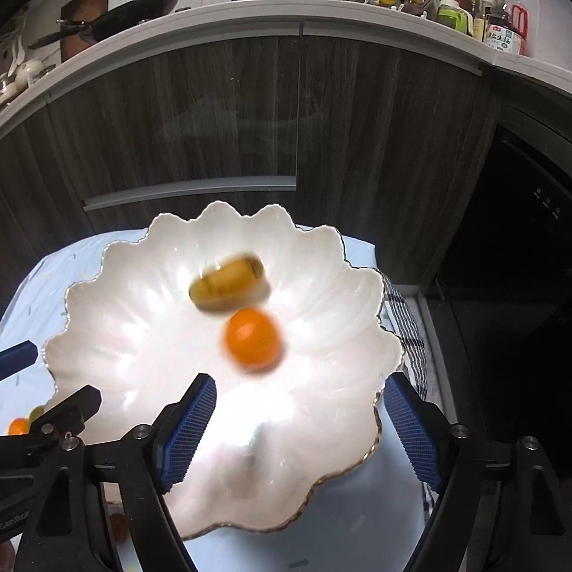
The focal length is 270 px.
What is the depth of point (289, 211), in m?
0.604
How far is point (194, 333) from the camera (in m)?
0.237
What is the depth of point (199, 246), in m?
0.264
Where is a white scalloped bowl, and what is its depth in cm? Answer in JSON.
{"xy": [284, 430], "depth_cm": 18.5}
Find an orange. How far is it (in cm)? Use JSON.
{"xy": [252, 342], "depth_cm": 18.6}
